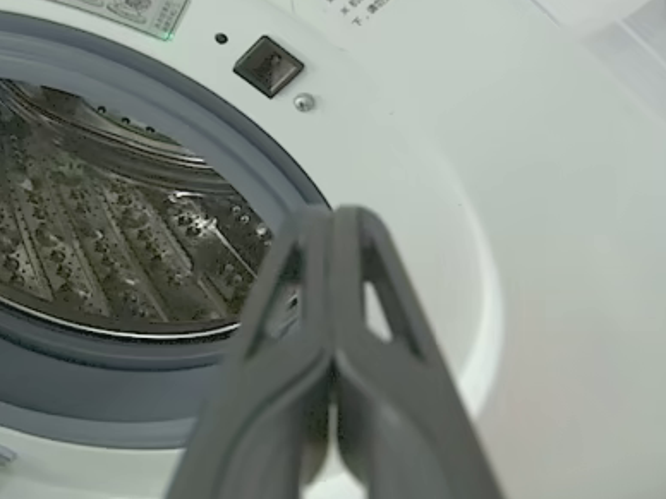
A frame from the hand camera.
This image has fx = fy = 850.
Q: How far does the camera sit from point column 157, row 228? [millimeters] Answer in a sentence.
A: The range from the camera to point column 157, row 228 is 869 mm.
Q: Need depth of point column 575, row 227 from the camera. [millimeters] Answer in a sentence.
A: Relative to the camera, point column 575, row 227 sits at a depth of 376 mm.
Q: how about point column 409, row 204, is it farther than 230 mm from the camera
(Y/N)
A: Y
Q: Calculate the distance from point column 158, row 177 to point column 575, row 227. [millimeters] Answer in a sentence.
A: Going straight from point column 158, row 177 to point column 575, row 227 covers 609 mm.
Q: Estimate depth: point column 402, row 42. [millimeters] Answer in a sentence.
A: Along the camera's viewing axis, point column 402, row 42 is 312 mm out.
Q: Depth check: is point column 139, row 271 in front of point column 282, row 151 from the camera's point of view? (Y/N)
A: N
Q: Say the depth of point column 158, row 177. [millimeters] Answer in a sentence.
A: The scene depth at point column 158, row 177 is 903 mm.
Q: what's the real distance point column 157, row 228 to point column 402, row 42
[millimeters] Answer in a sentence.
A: Measured point to point, point column 157, row 228 and point column 402, row 42 are 596 mm apart.
